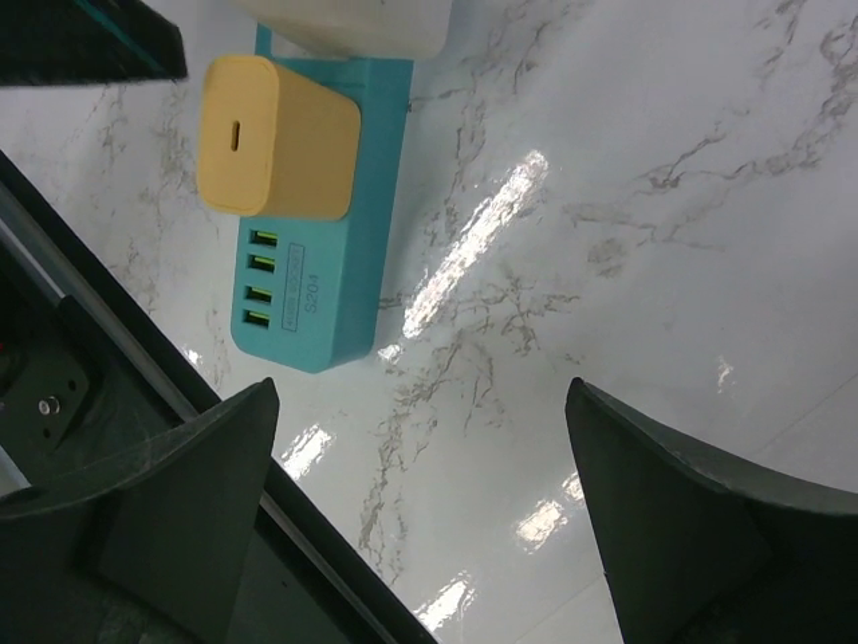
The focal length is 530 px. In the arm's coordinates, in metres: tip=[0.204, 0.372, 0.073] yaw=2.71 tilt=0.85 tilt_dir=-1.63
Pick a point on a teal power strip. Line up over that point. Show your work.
Teal power strip: at (309, 275)
Spot straight below the gripper: (479, 364)
Offset right in the image: about -0.055 m
Offset up in the image: about 0.034 m
Image right, in the arm's axes = (cos(yaw), sin(yaw)) = (cos(2.71), sin(2.71)) = (-0.908, 0.418)
Image up, in the arm's axes = (-sin(yaw), cos(yaw)) = (-0.418, -0.908)
Move = offset right * image right + offset up * image up = -0.055 * (-0.908, 0.418) + 0.034 * (-0.418, -0.908) = (0.036, -0.054) m
New position = tip + move = (0.204, 0.372) + (0.036, -0.054) = (0.240, 0.318) m
Length of the move = sqrt(0.036^2 + (-0.054)^2) = 0.065 m
Lined up before moving (within 0.02 m)? 0.065 >= 0.02, so no
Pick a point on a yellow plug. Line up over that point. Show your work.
Yellow plug: at (278, 134)
Spot straight below the gripper: (479, 364)
Offset right in the image: about -0.034 m
Offset up in the image: about 0.072 m
Image right, in the arm's axes = (cos(yaw), sin(yaw)) = (cos(2.71), sin(2.71)) = (-0.908, 0.418)
Image up, in the arm's axes = (-sin(yaw), cos(yaw)) = (-0.418, -0.908)
Move = offset right * image right + offset up * image up = -0.034 * (-0.908, 0.418) + 0.072 * (-0.418, -0.908) = (0.001, -0.080) m
New position = tip + move = (0.204, 0.372) + (0.001, -0.080) = (0.205, 0.292) m
Length of the move = sqrt(0.001^2 + (-0.080)^2) = 0.080 m
Lined up before moving (within 0.02 m)? 0.080 >= 0.02, so no
